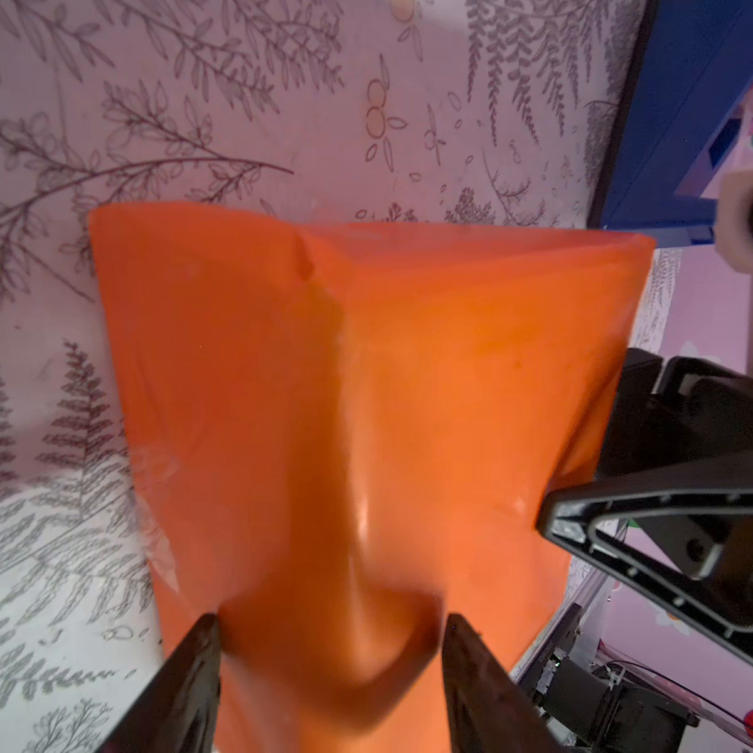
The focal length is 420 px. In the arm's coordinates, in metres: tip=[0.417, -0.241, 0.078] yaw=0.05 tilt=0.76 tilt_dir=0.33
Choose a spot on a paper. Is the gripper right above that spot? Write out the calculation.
Paper: at (337, 392)
Spot straight below the gripper: (337, 629)
Gap right in the picture ≈ -0.013 m
Gap up in the picture ≈ 0.058 m
Picture right, in the arm's axes = (cos(yaw), sin(yaw)) = (cos(0.05), sin(0.05)) = (0.999, 0.050)
Picture up, in the arm's axes = (-sin(yaw), cos(yaw)) = (-0.050, 0.999)
Move = gap right * picture right + gap up * picture up = -0.013 * (0.999, 0.050) + 0.058 * (-0.050, 0.999) = (-0.016, 0.057) m
Target = tip + move = (0.417, -0.241) + (-0.016, 0.057) = (0.401, -0.184) m
Distance to move = sqrt((-0.016)^2 + 0.057^2) = 0.059 m
Lined up (within 0.02 m)? 0.059 >= 0.02, so no
